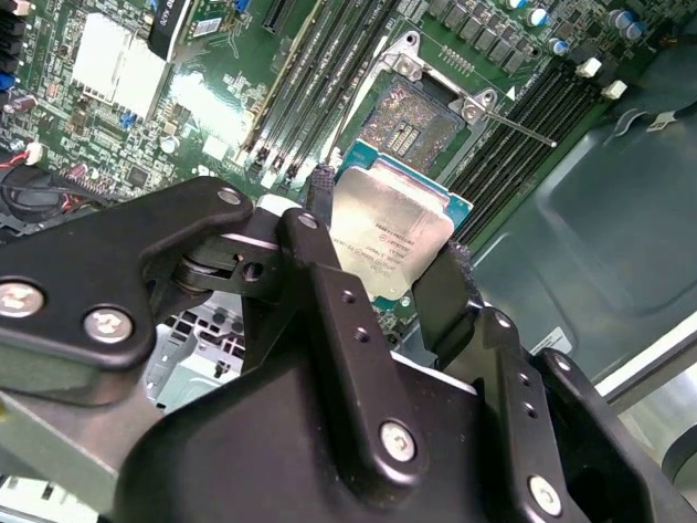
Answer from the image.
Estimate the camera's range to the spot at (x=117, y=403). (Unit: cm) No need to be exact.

That's 6 centimetres.

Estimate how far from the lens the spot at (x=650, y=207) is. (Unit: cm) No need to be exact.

I'd say 20 centimetres.

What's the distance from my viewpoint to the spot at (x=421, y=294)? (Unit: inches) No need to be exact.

Its depth is about 6 inches.

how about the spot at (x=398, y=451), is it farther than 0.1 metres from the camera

no

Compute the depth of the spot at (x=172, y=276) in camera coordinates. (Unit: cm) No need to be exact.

10 centimetres or so.

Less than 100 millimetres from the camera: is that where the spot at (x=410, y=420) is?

yes

